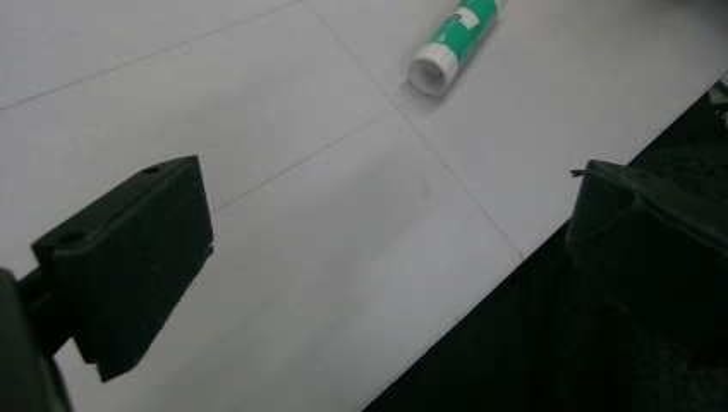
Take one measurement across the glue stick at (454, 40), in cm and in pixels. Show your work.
Physical span ≈ 2.4 cm
Edge pixels: (439, 29), (472, 53)
Span in the image = √((472 − 439)² + (53 − 29)²) = 41 px
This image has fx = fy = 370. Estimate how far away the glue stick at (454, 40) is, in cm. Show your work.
Depth = focal length × physical span ÷ span in the image = 370 × 2.4 ÷ 41 = 21.7 cm
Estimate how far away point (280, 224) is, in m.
0.173
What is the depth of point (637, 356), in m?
0.184
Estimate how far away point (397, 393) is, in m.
0.178
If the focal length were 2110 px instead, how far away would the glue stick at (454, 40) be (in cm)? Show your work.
Depth = focal length × physical span ÷ span in the image = 2110 × 2.4 ÷ 41 = 123.5 cm
